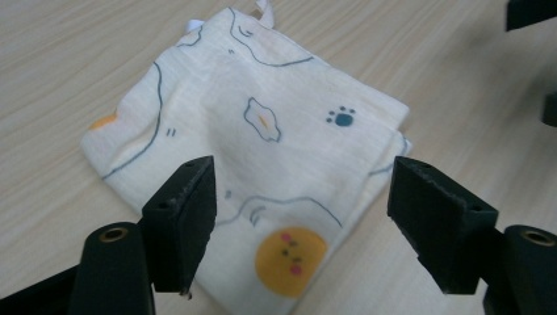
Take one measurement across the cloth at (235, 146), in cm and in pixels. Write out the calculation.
Real span ≈ 14.8 cm
Edges: (143, 76), (349, 233)
Span in the image = √((349 - 143)² + (233 - 76)²) = 259 px
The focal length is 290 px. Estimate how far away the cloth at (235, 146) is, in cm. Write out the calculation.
Distance from the camera = focal length · real span / span in the image = 290 · 14.8 / 259 = 16.6 cm
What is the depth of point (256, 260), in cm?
13.5
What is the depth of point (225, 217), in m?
0.145
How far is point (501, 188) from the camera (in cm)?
17.2
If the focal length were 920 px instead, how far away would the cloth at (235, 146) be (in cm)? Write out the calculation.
Distance from the camera = focal length · real span / span in the image = 920 · 14.8 / 259 = 52.6 cm
